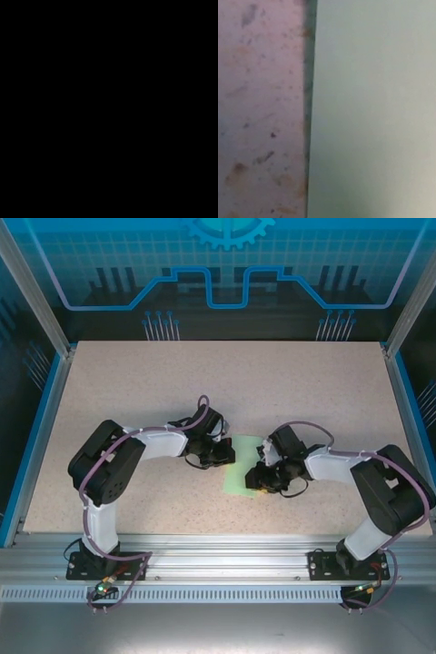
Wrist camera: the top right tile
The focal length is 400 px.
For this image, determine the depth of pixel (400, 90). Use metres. 0.08
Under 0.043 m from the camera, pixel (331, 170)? No.
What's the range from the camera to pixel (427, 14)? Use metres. 0.08
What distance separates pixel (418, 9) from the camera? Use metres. 0.08
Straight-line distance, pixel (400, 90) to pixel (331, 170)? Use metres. 0.02
